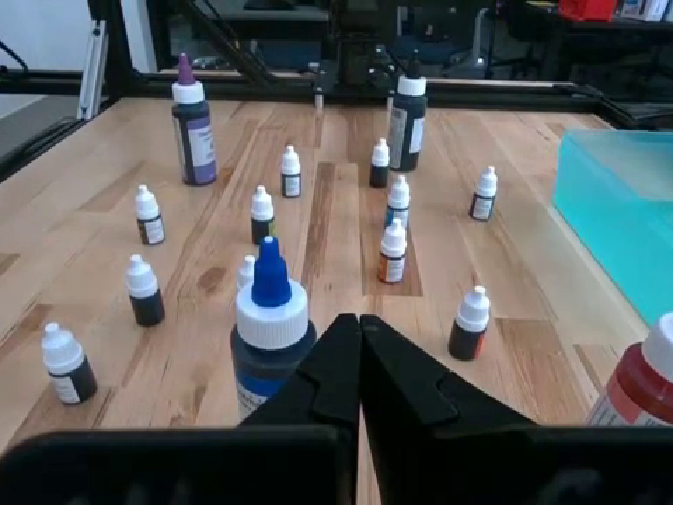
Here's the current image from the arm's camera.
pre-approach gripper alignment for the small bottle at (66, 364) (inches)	5.5 to the left and 3.1 down
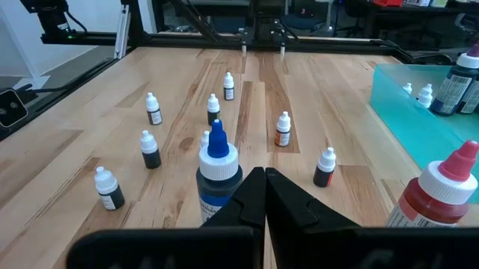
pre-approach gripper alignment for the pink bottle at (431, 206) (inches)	4.4 to the right and 1.7 down
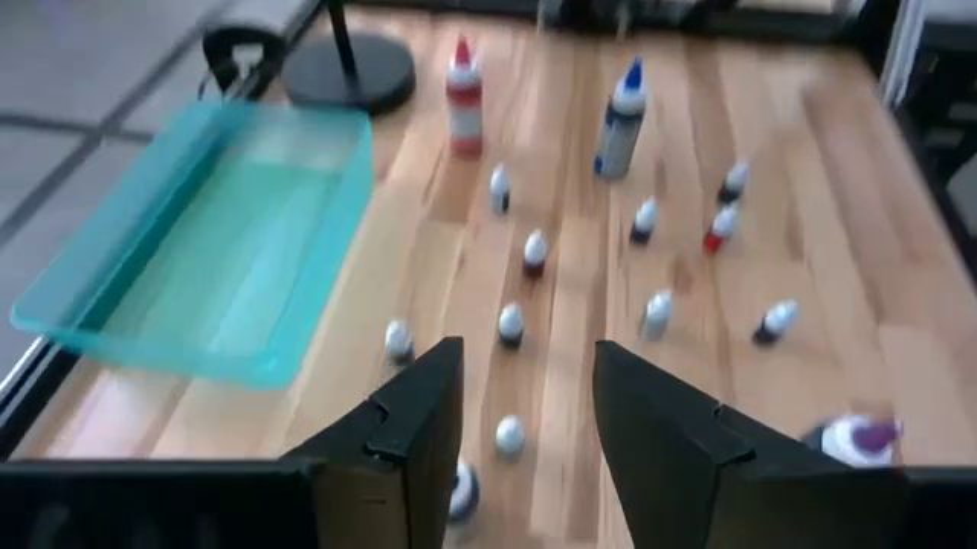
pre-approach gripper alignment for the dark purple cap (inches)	7.2 to the right and 4.1 down
